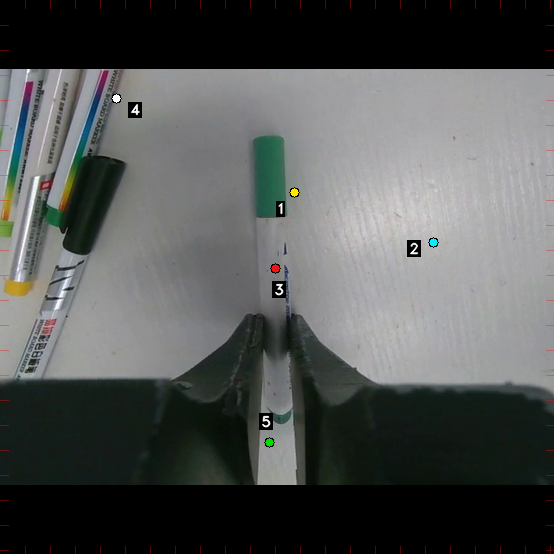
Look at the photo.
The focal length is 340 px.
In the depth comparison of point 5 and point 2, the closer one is point 2.
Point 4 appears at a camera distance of 13.4 cm.
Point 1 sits 14.0 cm from the camera.
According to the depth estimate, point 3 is 14.0 cm from the camera.
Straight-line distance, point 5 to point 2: 12.1 cm.
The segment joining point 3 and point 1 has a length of 3.2 cm.
